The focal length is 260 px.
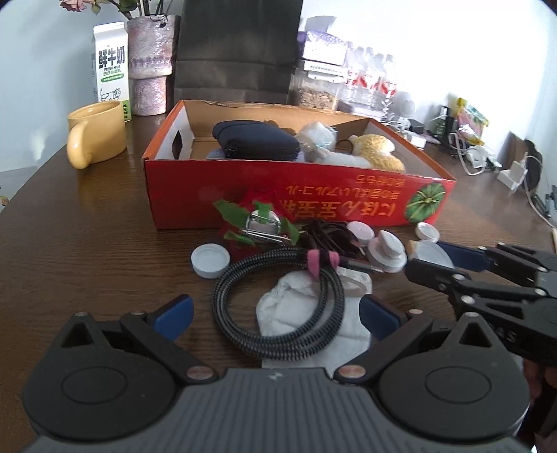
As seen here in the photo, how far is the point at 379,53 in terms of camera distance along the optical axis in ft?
1.801

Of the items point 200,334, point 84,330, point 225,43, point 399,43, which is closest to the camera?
point 84,330

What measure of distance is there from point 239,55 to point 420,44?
55.2 centimetres

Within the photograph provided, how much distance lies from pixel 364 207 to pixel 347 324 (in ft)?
0.418

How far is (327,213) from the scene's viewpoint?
24.6 centimetres

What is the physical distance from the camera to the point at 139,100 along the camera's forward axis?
474 mm

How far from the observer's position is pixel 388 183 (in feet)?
0.764

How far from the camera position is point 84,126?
258 millimetres

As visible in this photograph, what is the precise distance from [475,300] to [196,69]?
1.948ft

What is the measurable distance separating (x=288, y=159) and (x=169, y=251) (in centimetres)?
13.2

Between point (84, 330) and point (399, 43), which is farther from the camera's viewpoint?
point (399, 43)

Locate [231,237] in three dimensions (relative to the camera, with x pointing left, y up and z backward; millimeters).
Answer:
(33, -3, -187)

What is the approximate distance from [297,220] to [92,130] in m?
0.308

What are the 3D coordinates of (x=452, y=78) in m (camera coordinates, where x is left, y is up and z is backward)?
(-0.590, 0.520, -0.610)

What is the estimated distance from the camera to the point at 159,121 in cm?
47.2

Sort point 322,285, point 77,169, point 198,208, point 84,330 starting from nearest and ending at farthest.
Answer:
point 84,330, point 322,285, point 198,208, point 77,169

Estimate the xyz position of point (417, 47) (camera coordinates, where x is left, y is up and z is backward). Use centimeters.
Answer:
(-42.4, 55.6, -54.5)

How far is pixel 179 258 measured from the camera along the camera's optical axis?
0.203 meters

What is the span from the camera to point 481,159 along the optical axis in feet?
1.974

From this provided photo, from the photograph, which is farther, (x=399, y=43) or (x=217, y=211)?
(x=399, y=43)

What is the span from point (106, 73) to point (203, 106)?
261 millimetres

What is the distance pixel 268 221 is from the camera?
0.197 meters
